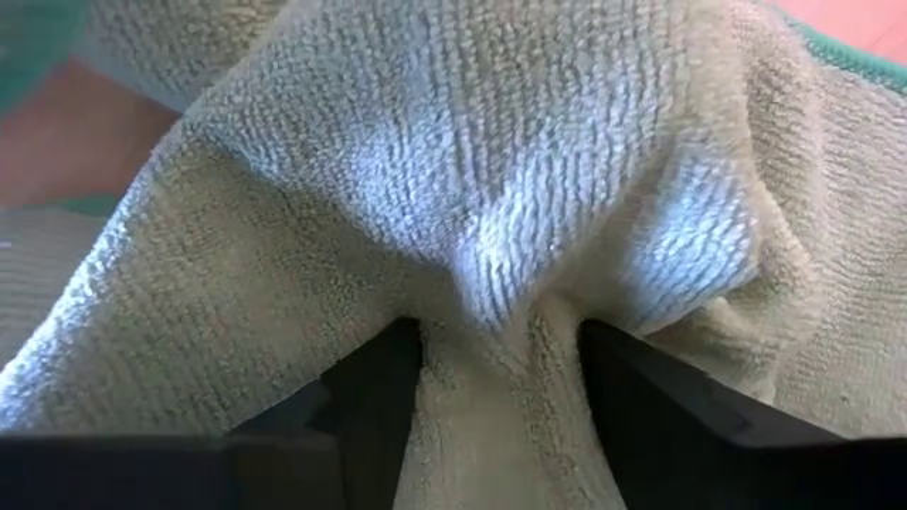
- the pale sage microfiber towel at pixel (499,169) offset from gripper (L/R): left 0.3 centimeters
